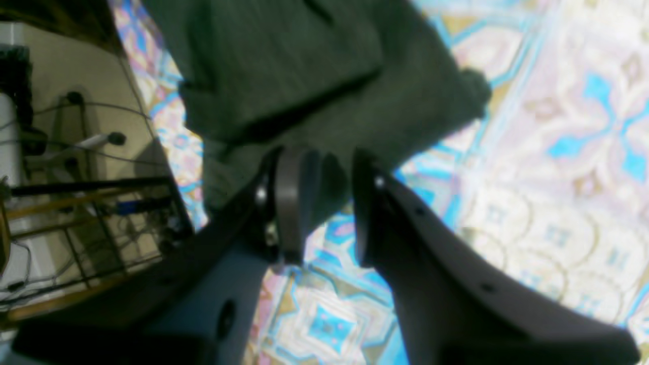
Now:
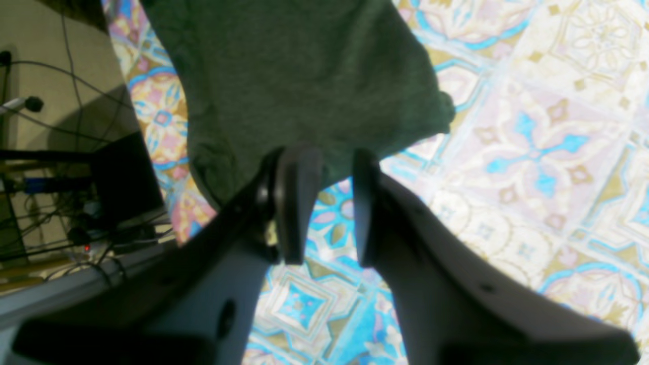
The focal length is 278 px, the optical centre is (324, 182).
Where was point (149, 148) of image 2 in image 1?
[173, 171]
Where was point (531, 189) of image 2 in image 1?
[618, 174]
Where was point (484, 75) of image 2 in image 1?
[530, 31]
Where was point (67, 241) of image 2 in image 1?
[158, 252]
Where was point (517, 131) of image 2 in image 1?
[589, 97]
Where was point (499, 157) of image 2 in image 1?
[565, 136]
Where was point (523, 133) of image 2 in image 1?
[599, 98]
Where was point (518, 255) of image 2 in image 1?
[609, 265]
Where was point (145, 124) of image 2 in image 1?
[167, 150]
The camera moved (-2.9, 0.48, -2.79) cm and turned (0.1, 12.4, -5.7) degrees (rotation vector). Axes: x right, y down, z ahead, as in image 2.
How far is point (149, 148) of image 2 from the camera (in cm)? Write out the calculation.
In image 1: (173, 171)
Lens distortion: small
Corrected for the turn = (173, 171) rotated by (-0.1, -12.4, 5.7) degrees = (86, 149)
Shift in x = 86 - 149 = -63 px
Pixels from centre = 86 - 324 = -238 px
Depth = (focal length * move right - pixels from centre * move ahead) / shift = (278 * (-2.9) - (-238) * (-2.79)) / (-63) = (-806.2 - 664.02) / (-63) = -1470.22 / (-63) = 23.3 cm
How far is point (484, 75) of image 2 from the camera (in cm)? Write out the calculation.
In image 1: (530, 31)
Lens distortion: small
Corrected for the turn = (530, 31) rotated by (-0.1, -12.4, 5.7) degrees = (460, 66)
Shift in x = 460 - 484 = -24 px
Pixels from centre = 460 - 324 = 136 px
Depth = (focal length * move right - pixels from centre * move ahead) / shift = (278 * (-2.9) - 136 * (-2.79)) / (-24) = (-806.2 - (-379.44)) / (-24) = -426.76 / (-24) = 17.8 cm
